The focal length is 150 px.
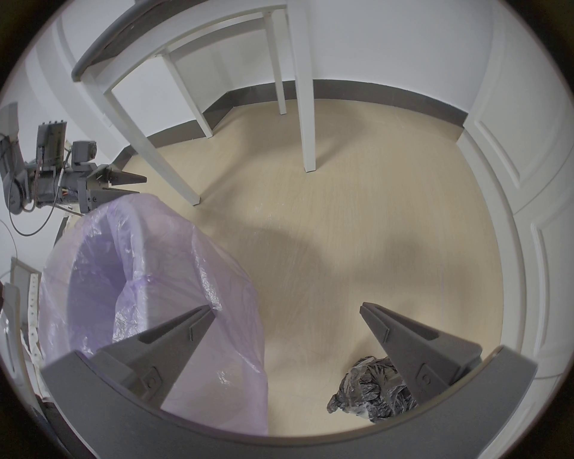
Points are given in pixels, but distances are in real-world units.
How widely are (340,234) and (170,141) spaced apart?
0.899m

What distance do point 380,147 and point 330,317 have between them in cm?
48.0

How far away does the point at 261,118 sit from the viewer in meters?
0.560

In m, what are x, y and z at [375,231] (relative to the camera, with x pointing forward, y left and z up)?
(0.295, -0.184, -0.002)

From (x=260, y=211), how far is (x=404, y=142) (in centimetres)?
51.5

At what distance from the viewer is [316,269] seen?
0.933 ft

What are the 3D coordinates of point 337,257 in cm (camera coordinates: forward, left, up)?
(28.7, -9.8, -5.2)

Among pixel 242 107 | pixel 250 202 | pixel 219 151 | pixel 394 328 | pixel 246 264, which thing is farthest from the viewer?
pixel 242 107

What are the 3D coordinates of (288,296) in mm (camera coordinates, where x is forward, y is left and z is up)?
(271, -3, -123)

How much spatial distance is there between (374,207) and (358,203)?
38mm

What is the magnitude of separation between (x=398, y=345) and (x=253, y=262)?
285mm

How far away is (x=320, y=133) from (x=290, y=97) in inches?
13.96

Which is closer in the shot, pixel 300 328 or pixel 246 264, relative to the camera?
pixel 300 328

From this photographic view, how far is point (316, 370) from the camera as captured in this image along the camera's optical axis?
20.8 cm

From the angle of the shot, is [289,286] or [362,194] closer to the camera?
[289,286]

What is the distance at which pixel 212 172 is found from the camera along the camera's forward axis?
456 millimetres

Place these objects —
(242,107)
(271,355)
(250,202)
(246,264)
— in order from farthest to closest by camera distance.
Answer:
1. (242,107)
2. (250,202)
3. (246,264)
4. (271,355)

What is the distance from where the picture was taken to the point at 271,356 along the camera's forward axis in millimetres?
230

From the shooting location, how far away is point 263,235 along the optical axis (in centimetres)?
33.2

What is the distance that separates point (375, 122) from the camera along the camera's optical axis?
0.453 metres

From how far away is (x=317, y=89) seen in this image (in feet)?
1.777

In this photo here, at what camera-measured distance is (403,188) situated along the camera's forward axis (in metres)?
0.325

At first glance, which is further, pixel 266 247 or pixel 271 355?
pixel 266 247
